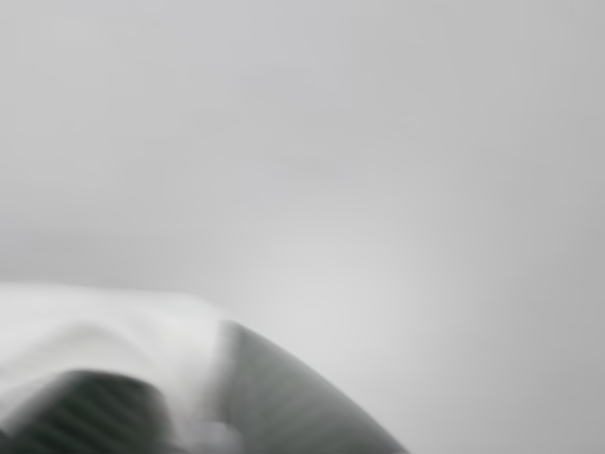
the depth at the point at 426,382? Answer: around 437 mm
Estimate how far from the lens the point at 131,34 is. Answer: around 275 mm
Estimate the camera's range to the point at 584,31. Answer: around 293 mm
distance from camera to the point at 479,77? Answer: around 303 mm
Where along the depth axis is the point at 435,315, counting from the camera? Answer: around 399 mm
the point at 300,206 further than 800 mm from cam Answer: no
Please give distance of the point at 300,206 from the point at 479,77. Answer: around 105 mm
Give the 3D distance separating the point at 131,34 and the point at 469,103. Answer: around 154 mm
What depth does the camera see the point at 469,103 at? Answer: around 311 mm
